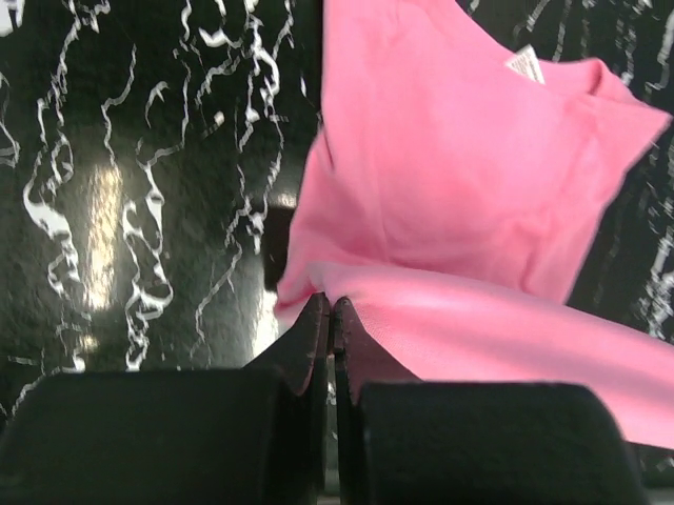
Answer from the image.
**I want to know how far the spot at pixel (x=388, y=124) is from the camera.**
Its depth is about 0.282 meters.

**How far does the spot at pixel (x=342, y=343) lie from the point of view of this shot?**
Close to 0.099 meters.

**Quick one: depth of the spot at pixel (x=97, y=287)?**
Approximately 0.264 meters.

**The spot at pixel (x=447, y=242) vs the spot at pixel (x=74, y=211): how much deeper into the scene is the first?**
By about 0.062 meters.

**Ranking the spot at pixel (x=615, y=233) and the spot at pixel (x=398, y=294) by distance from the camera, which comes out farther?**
It's the spot at pixel (x=615, y=233).

